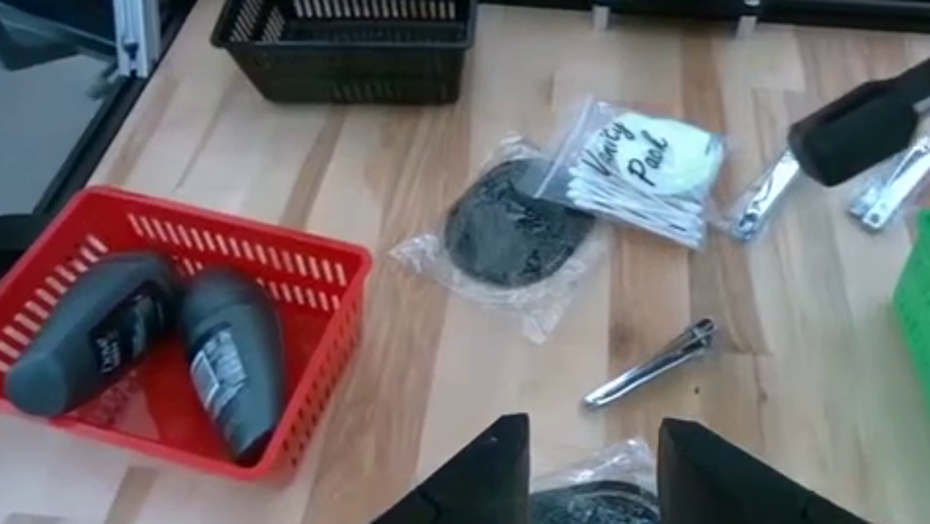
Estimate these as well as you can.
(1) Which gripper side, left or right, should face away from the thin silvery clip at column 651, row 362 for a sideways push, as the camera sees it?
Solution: left
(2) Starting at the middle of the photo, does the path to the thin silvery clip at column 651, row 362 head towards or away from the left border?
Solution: away from
